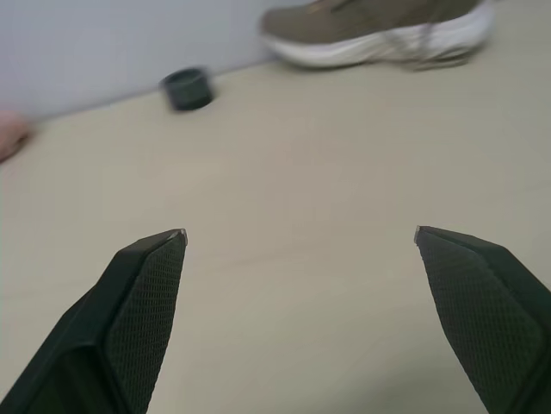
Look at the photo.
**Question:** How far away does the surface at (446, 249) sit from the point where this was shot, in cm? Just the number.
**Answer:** 8.6

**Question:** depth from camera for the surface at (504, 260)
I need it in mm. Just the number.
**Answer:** 71

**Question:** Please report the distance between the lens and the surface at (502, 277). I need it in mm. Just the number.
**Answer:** 67

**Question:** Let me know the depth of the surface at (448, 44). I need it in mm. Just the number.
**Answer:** 376

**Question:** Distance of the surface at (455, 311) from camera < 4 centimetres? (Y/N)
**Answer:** N.

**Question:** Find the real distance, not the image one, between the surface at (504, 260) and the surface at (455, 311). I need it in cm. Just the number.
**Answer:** 1.8

